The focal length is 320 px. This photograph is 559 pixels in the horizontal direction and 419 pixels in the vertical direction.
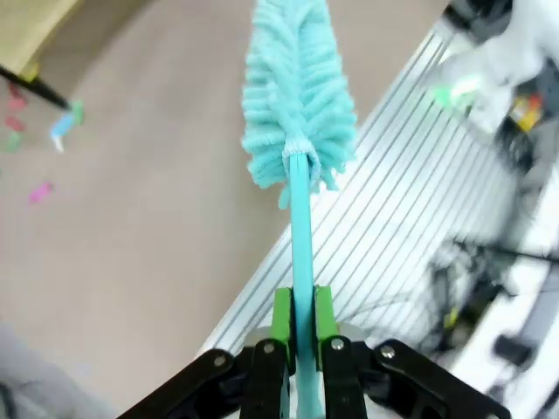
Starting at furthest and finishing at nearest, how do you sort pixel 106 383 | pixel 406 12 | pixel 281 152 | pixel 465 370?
pixel 465 370 > pixel 406 12 > pixel 106 383 > pixel 281 152

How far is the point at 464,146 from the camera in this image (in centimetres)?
67.3

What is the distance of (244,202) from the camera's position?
17.91 inches

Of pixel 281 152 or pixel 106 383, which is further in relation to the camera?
pixel 106 383

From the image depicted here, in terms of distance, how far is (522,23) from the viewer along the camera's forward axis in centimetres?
38.4

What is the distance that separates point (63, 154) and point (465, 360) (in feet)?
2.883

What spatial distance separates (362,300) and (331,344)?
577 millimetres

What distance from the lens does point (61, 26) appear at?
385 millimetres

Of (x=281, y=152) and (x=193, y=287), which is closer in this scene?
(x=281, y=152)

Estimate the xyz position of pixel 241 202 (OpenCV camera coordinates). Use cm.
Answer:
(-6.1, -1.9, 45.4)

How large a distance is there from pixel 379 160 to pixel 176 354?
0.534 metres

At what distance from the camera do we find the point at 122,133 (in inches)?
16.52

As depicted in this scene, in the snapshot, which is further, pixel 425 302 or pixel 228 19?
pixel 425 302

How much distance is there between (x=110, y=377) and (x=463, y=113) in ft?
3.022

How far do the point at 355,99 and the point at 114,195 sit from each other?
0.397 m

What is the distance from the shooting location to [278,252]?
601 millimetres

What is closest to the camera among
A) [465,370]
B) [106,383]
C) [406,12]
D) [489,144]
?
[106,383]

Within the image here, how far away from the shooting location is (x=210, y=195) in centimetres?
44.7

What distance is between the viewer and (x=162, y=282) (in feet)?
1.449

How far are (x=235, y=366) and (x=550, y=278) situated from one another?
35.63 inches

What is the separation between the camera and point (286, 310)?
126 mm

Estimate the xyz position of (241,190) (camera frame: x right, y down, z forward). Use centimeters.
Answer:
(-6.1, -3.5, 45.3)

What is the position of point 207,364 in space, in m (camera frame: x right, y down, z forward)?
(-0.025, 0.049, 0.095)
